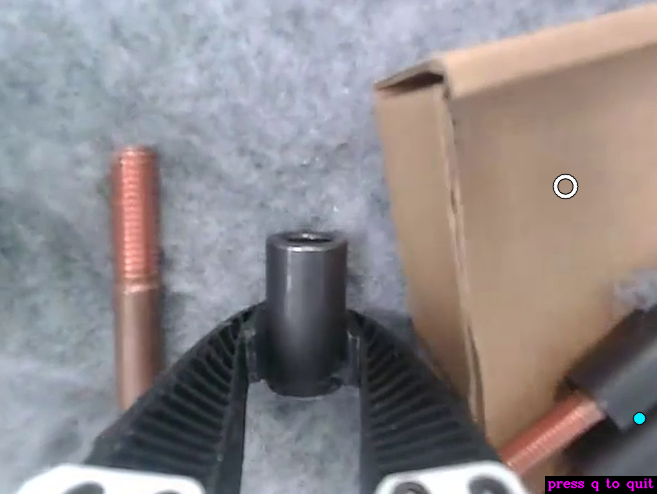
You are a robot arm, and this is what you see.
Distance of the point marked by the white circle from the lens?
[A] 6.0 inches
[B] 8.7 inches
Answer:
[A]
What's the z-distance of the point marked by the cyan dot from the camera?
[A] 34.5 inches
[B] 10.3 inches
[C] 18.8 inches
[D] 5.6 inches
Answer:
[D]
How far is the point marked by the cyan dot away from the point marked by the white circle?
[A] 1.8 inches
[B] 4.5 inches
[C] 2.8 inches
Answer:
[C]
